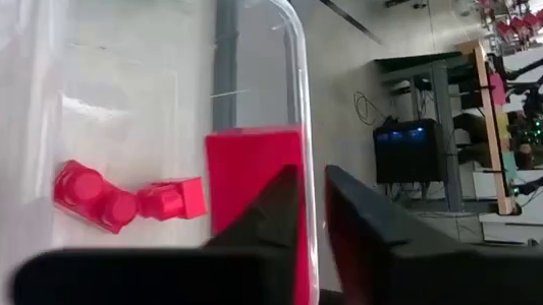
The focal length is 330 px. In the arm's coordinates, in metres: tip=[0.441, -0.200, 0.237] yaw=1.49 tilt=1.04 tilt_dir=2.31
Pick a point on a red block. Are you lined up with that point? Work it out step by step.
Red block: pixel (86, 193)
Going straight down, the gripper lands at: (55, 210)
Gap right in the image ≈ 0.008 m
Gap up in the image ≈ 0.012 m
Image right, in the arm's axes = (cos(yaw), sin(yaw)) = (cos(1.49), sin(1.49)) = (0.081, 0.997)
Image up, in the arm's axes = (-sin(yaw), cos(yaw)) = (-0.997, 0.081)
Move = gap right × image right + gap up × image up = 0.008 × (0.081, 0.997) + 0.012 × (-0.997, 0.081) = (-0.011, 0.009) m
Goal = tip + move = (0.441, -0.200) + (-0.011, 0.009) = (0.430, -0.191) m
Length of the move = √((-0.011)² + 0.009²) = 0.014 m
Lined up (within 0.02 m)? 0.014 < 0.02, so yes
